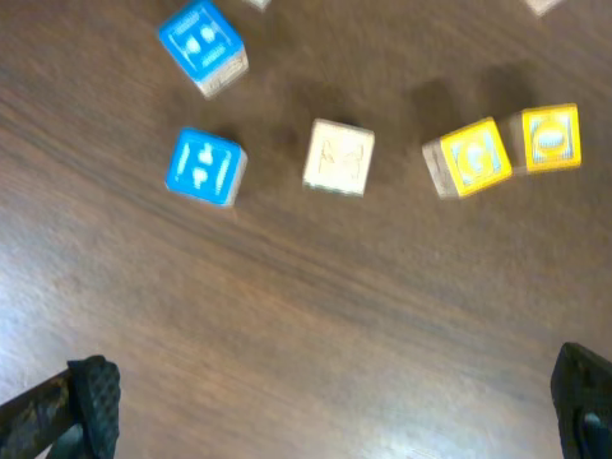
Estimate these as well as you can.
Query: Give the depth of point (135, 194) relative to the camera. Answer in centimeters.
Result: 23.2
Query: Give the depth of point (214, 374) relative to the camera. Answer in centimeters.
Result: 24.1
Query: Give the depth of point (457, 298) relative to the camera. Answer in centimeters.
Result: 24.2
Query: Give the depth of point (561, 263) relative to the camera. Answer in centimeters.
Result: 24.3
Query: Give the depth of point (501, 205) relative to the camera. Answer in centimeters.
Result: 23.9
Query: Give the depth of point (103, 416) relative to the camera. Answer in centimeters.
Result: 8.9
